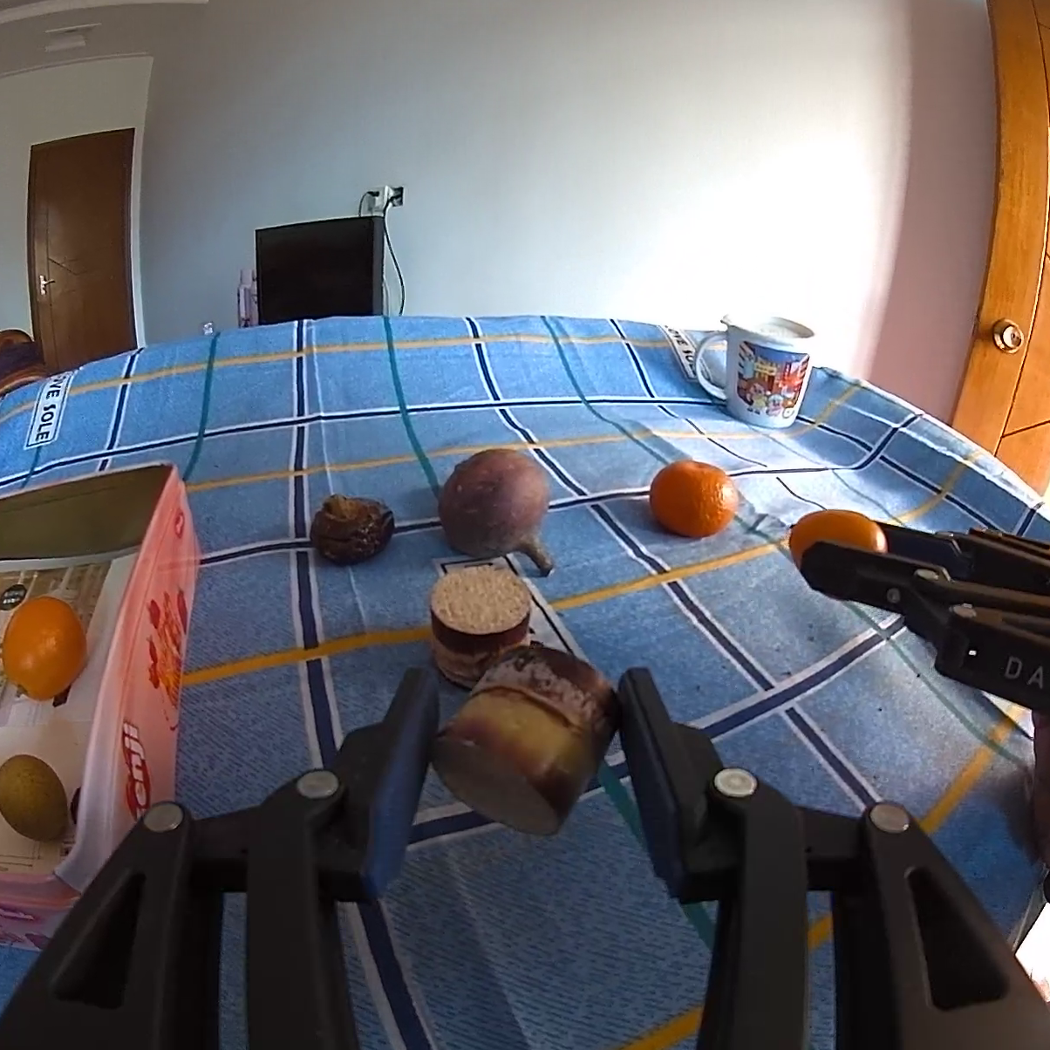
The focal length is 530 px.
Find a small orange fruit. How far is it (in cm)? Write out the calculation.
Position in the image: (694, 500)
Opposite edges: (649, 486), (735, 511)
Apparent size = √((735 - 649)² + (511 - 486)²) = 90 px
Physical size ≈ 4.7 cm
Distance = focal length · physical size / apparent size = 530 · 4.7 / 90 = 27.7 cm
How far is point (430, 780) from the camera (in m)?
0.14
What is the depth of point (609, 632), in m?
0.21
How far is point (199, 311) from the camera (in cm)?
250.0
